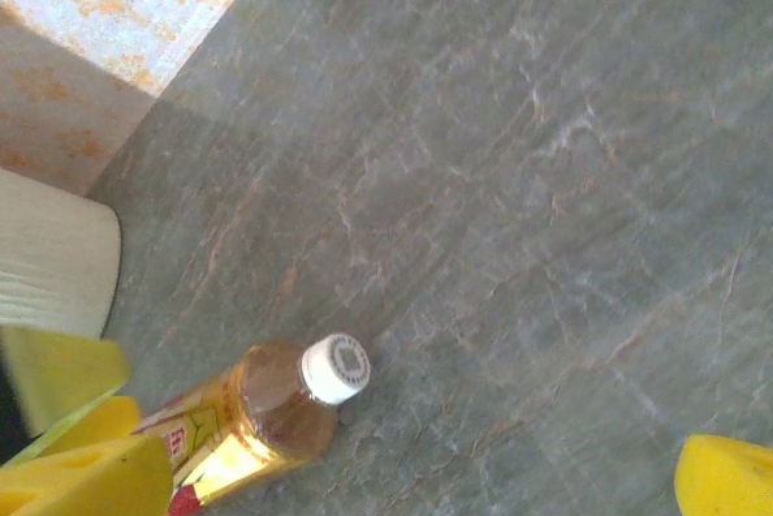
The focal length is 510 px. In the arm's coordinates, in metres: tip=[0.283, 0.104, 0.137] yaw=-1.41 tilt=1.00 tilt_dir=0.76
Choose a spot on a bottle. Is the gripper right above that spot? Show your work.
Bottle: pixel (262, 420)
Going straight down, the gripper lands at: (649, 444)
Error right in the picture ~ -0.149 m
Error up in the picture ~ 0.009 m
Picture right, in the arm's axes = (cos(yaw), sin(yaw)) = (cos(-1.41), sin(-1.41)) = (0.160, -0.987)
Picture up, in the arm's axes = (-sin(yaw), cos(yaw)) = (0.987, 0.160)
Move = error right * picture right + error up * picture up = -0.149 * (0.160, -0.987) + 0.009 * (0.987, 0.160) = (-0.015, 0.149) m
New position = tip + move = (0.283, 0.104) + (-0.015, 0.149) = (0.268, 0.253) m
Distance to move = sqrt((-0.015)**2 + 0.149**2) = 0.150 m
Lined up (within 0.02 m)? 0.150 >= 0.02, so no
